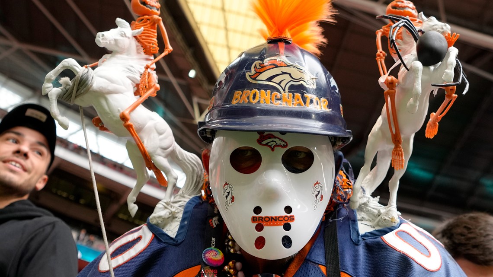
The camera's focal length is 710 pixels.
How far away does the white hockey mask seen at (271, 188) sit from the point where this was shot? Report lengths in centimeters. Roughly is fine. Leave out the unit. 114
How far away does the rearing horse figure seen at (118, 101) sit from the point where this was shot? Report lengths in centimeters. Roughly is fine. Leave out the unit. 125
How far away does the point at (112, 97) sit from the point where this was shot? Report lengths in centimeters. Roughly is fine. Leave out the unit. 125
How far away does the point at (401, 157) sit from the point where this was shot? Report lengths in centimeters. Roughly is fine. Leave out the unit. 117
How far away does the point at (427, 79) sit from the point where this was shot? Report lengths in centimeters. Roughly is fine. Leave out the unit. 113
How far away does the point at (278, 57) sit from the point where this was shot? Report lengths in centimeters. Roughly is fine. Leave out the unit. 124
